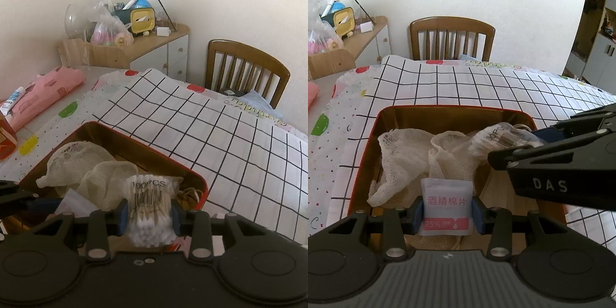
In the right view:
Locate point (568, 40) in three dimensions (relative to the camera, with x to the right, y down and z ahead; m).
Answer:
(0.808, -0.836, 0.941)

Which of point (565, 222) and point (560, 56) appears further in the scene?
point (560, 56)

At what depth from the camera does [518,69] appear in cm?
42.3

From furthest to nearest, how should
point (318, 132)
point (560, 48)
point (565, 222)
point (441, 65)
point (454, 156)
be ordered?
1. point (560, 48)
2. point (441, 65)
3. point (318, 132)
4. point (454, 156)
5. point (565, 222)

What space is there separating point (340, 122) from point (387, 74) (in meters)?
0.14

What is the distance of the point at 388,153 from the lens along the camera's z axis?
0.15 metres

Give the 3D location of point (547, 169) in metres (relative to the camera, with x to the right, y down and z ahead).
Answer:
(0.039, 0.007, 0.074)

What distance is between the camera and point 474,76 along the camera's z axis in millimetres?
365

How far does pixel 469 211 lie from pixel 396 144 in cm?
9.1

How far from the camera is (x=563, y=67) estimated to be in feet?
3.73

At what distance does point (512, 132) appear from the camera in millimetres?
169

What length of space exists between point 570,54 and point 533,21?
6.511 ft

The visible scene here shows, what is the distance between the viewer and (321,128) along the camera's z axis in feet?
0.78

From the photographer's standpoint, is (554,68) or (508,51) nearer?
(508,51)

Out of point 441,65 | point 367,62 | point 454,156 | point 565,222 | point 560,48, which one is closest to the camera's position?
point 565,222

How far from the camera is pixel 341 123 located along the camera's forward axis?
0.25 meters

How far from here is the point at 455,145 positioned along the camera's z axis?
7.36 inches

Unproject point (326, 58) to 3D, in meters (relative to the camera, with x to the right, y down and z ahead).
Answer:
(-0.363, -0.269, 0.328)

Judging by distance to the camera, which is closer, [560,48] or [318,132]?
[318,132]

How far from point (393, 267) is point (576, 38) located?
3452 millimetres

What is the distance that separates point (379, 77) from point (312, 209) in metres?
0.27

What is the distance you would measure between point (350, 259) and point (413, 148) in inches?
5.12

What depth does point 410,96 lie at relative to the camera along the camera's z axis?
303mm
